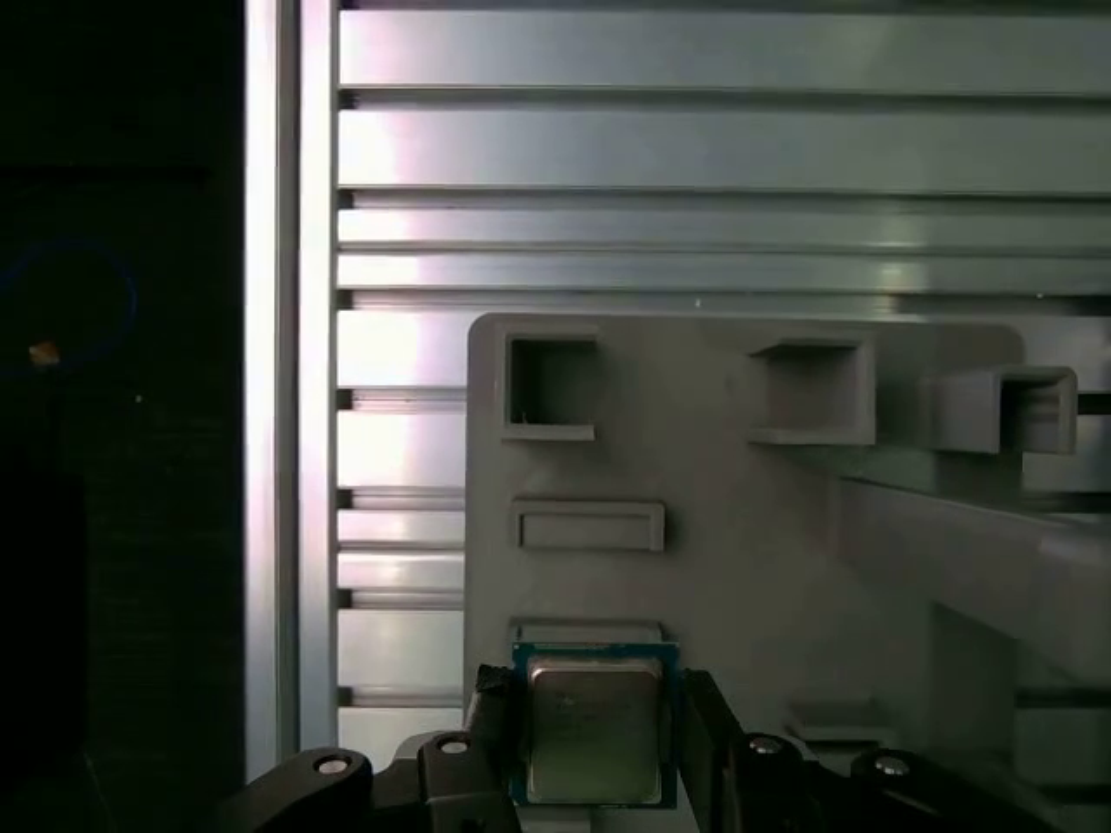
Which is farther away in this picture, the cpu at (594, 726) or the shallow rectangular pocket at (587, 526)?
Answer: the shallow rectangular pocket
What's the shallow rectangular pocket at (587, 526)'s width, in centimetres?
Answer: 1.8 centimetres
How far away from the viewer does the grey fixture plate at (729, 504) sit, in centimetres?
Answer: 26.6 centimetres
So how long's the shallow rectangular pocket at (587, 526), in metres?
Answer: 0.056 metres
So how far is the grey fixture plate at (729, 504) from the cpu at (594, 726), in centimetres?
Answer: 13.8 centimetres
